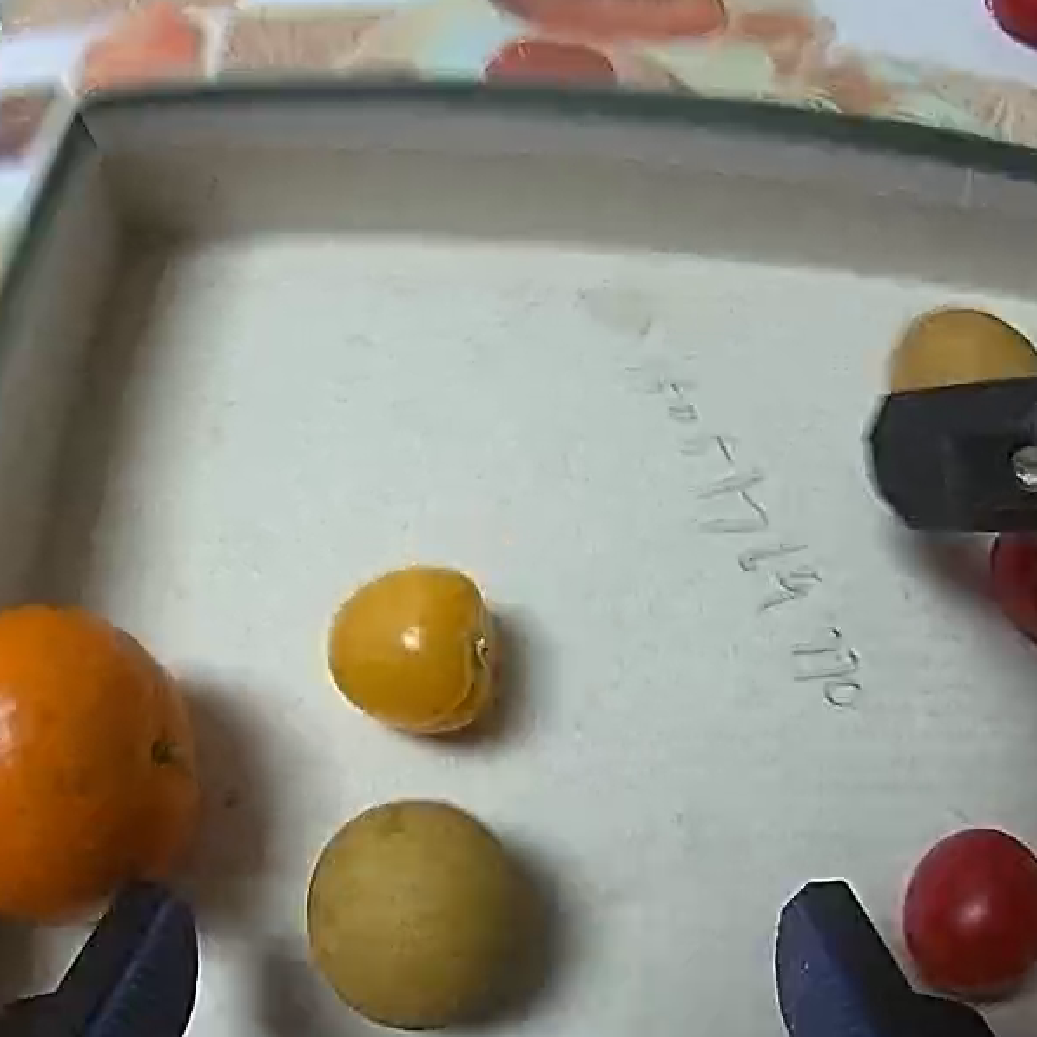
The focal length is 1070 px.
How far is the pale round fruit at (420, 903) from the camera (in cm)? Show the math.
Physical span ≈ 2.7 cm
Edge pixels: (420, 801), (420, 1029)
Span in the image = 1029 - 801 = 228 px
Distance = focal length * physical span / span in the image = 1070 * 2.7 / 228 = 12.7 cm
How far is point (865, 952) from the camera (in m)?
0.095
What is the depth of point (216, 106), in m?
0.153
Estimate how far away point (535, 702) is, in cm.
14.9
